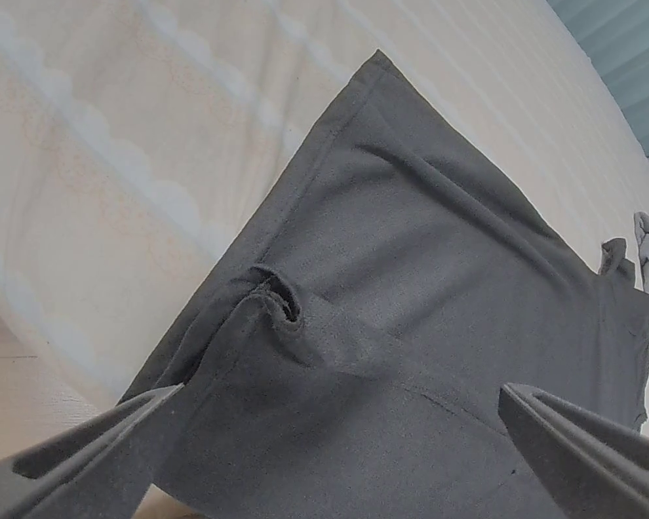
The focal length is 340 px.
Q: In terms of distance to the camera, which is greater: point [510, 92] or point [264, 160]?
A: point [510, 92]
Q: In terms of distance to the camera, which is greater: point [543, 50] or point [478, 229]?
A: point [543, 50]
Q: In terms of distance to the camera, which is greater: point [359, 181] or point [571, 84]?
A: point [571, 84]
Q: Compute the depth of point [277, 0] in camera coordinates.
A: 20.6 centimeters
